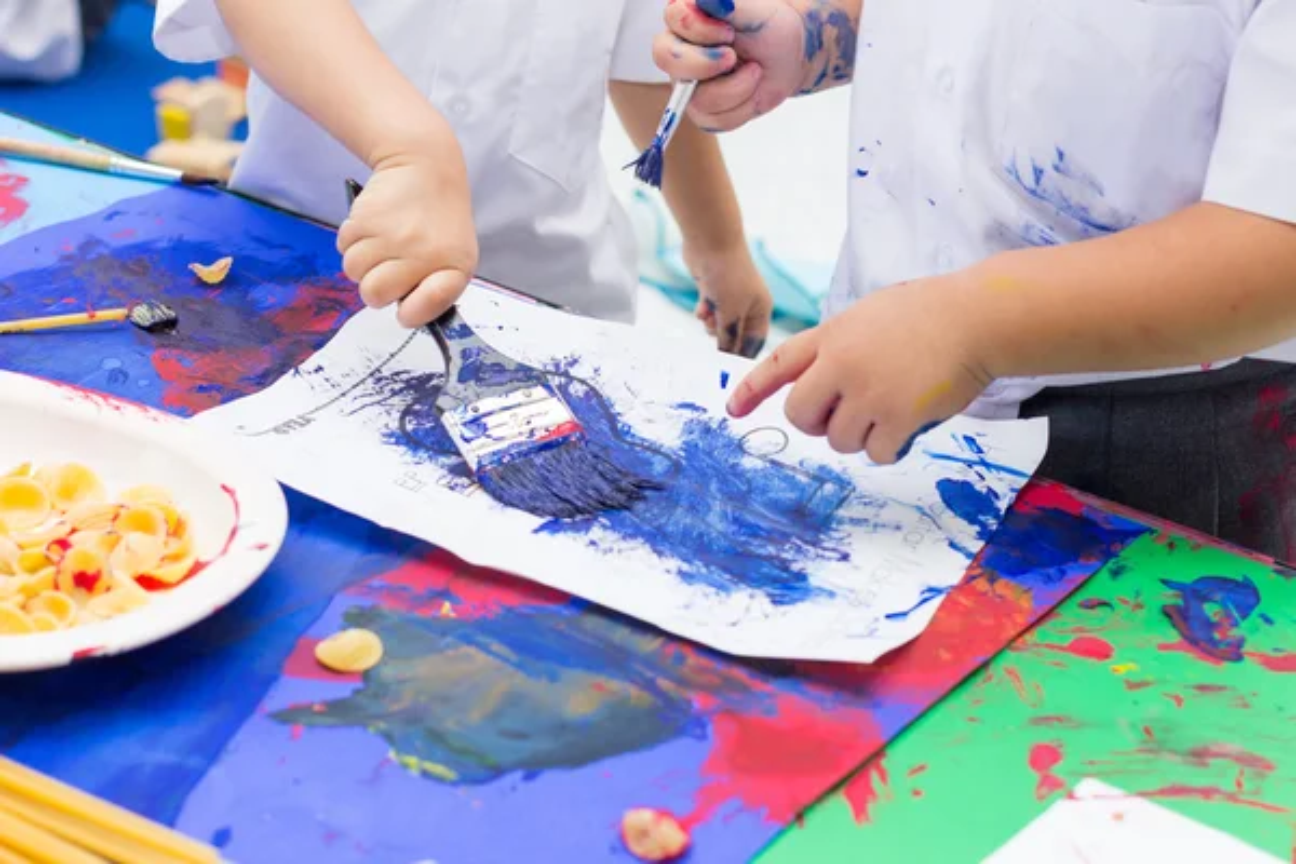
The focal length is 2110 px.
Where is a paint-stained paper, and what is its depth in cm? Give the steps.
Location: (668, 424)
Endpoints: (201, 417), (973, 554)
Span in the image = √((973 - 201)² + (554 - 417)²) = 784 px
Physical span ≈ 28.0 cm
Depth = focal length · physical span / span in the image = 2110 · 28.0 / 784 = 75.4 cm
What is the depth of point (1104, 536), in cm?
75.1
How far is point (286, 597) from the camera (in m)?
0.692
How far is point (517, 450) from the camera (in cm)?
75.8
